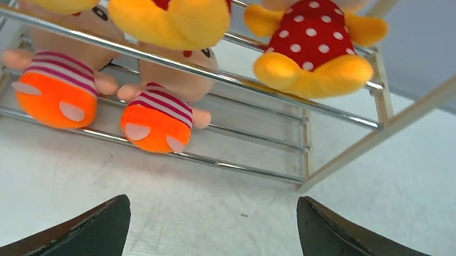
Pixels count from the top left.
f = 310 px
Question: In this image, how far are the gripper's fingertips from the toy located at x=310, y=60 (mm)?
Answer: 180 mm

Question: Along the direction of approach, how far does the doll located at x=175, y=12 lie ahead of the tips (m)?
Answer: 0.153 m

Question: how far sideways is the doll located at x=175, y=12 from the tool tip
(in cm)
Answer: Left: 3.5 cm

